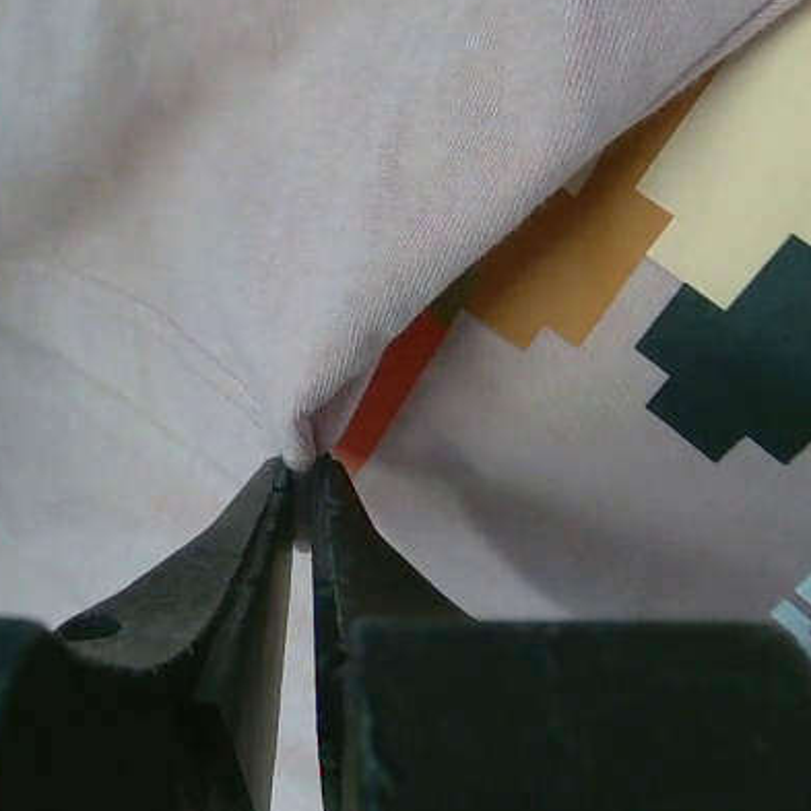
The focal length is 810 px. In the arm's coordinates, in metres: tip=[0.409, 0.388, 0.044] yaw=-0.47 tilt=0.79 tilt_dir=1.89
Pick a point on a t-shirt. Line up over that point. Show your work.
T-shirt: pixel (135, 164)
Where the gripper would land: (373, 433)
Offset right in the picture ≈ -0.056 m
Offset up in the picture ≈ 0.051 m
Picture right, in the arm's axes = (cos(yaw), sin(yaw)) = (cos(-0.47), sin(-0.47)) = (0.892, -0.453)
Picture up, in the arm's axes = (-sin(yaw), cos(yaw)) = (0.453, 0.892)
Move = offset right · picture right + offset up · picture up = -0.056 · (0.892, -0.453) + 0.051 · (0.453, 0.892) = (-0.027, 0.071) m
New position = tip + move = (0.409, 0.388) + (-0.027, 0.071) = (0.382, 0.459) m
Length of the move = √((-0.027)² + 0.071²) = 0.076 m
Lined up before the move (within 0.02 m)? 0.076 ≥ 0.02, so no
